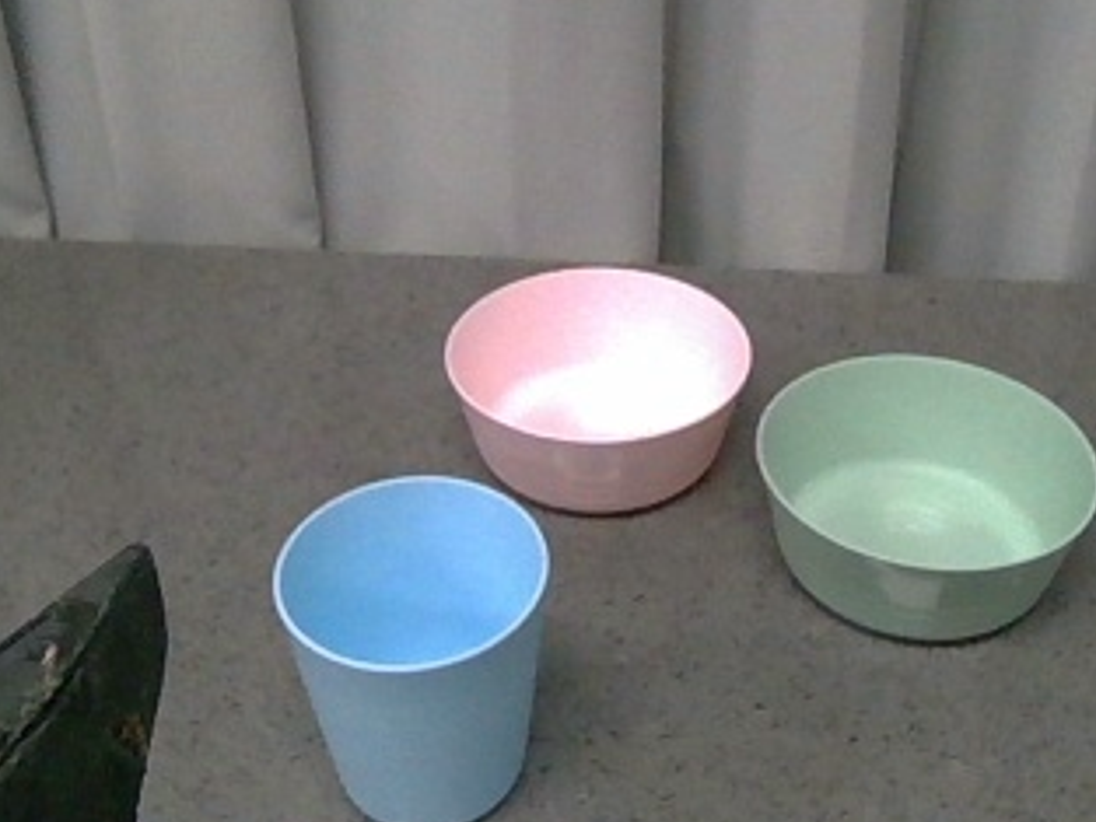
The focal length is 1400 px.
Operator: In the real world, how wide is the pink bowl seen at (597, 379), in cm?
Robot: It measures about 11.6 cm.
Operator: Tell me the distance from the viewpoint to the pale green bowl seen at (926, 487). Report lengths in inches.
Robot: Around 21.4 in.
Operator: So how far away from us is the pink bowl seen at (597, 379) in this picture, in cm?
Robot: Looks like 60.9 cm.
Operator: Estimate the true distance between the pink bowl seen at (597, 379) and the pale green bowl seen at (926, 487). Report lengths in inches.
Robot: Around 5.8 in.
